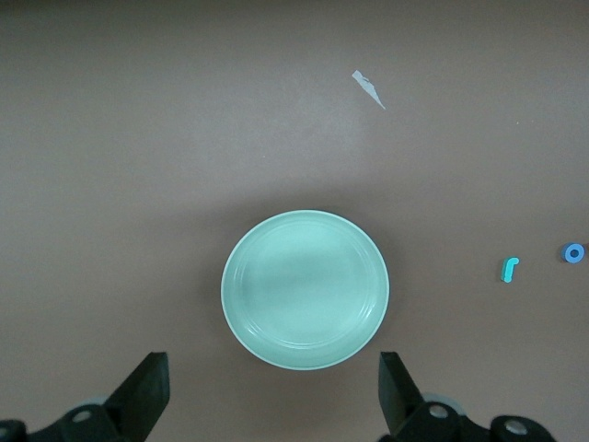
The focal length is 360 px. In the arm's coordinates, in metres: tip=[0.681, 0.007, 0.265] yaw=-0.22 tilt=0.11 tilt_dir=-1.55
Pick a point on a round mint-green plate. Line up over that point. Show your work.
Round mint-green plate: pixel (306, 283)
Spot straight below the gripper: (282, 233)
Gap right in the image ≈ 0.028 m
Gap up in the image ≈ -0.064 m
Image right, in the arm's axes = (cos(yaw), sin(yaw)) = (cos(-0.22), sin(-0.22)) = (0.976, -0.218)
Image up, in the arm's axes = (-sin(yaw), cos(yaw)) = (0.218, 0.976)
Move = gap right × image right + gap up × image up = 0.028 × (0.976, -0.218) + (-0.064) × (0.218, 0.976) = (0.013, -0.069) m
Goal = tip + move = (0.681, 0.007) + (0.013, -0.069) = (0.694, -0.062) m
Length of the move = √(0.013² + (-0.069)²) = 0.070 m
Lined up to begin with (within 0.02 m)? 0.070 ≥ 0.02, so no
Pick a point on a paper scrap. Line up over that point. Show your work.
Paper scrap: pixel (359, 77)
Spot straight below the gripper: (282, 233)
Gap right in the image ≈ 0.092 m
Gap up in the image ≈ 0.177 m
Image right, in the arm's axes = (cos(yaw), sin(yaw)) = (cos(-0.22), sin(-0.22)) = (0.976, -0.218)
Image up, in the arm's axes = (-sin(yaw), cos(yaw)) = (0.218, 0.976)
Move = gap right × image right + gap up × image up = 0.092 × (0.976, -0.218) + 0.177 × (0.218, 0.976) = (0.128, 0.153) m
Goal = tip + move = (0.681, 0.007) + (0.128, 0.153) = (0.809, 0.160) m
Length of the move = √(0.128² + 0.153²) = 0.199 m
Lined up to begin with (within 0.02 m)? 0.199 ≥ 0.02, so no
